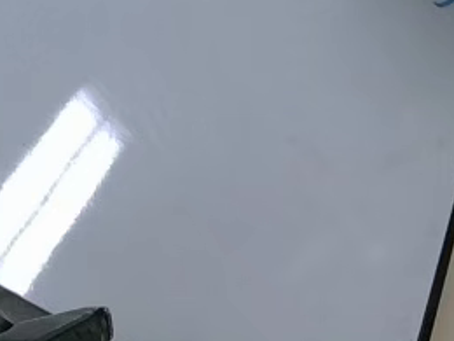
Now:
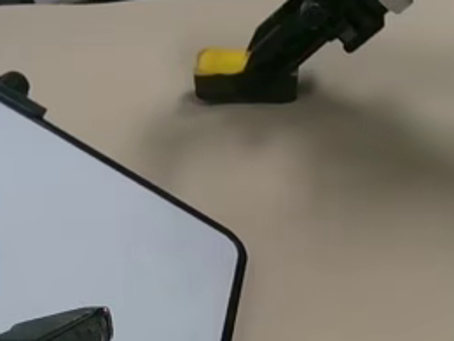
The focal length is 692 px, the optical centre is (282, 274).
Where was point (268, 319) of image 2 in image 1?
out of view
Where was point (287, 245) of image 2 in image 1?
out of view
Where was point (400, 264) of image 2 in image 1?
out of view
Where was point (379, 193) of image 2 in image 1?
out of view
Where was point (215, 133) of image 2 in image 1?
out of view
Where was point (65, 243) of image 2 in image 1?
out of view
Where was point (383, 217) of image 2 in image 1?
out of view
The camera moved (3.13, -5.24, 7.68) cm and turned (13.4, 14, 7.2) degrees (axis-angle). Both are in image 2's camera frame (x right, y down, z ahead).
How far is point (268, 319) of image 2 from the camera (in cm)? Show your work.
In image 1: out of view, so can't triangulate
Depth by eye ~ 29.1 cm
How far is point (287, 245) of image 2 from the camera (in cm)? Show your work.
In image 1: out of view, so can't triangulate
Depth by eye ~ 33.0 cm
